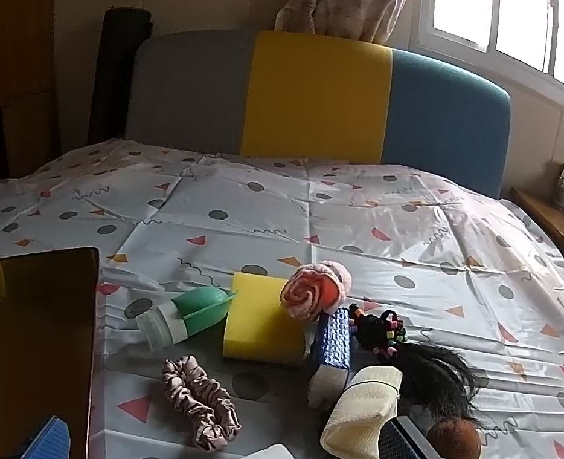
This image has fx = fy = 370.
Query: What's the distance from my viewpoint to the spot at (x=201, y=92) in cm?
Result: Roughly 100.5 centimetres.
Query: I'd like the distance from the camera to the spot at (x=296, y=250). Use cm.
Result: About 50.1 centimetres.
Query: Please determine how far apart the spot at (x=201, y=92) and the spot at (x=253, y=163) are. Use cm.
Result: Approximately 28.5 centimetres.
Query: Give me the direct distance from the spot at (x=441, y=302) to the spot at (x=377, y=33). Use cm.
Result: approx 89.4 centimetres
Query: Guess how far the spot at (x=377, y=33) is from the lens. Use cm.
Result: It's about 100.2 centimetres away.
Query: In this picture, how far from the camera is the spot at (x=441, y=302) in cm?
Result: Roughly 44.4 centimetres.
Query: Estimate the distance from the camera to the spot at (x=95, y=373). Use cm.
Result: Maybe 20.6 centimetres.
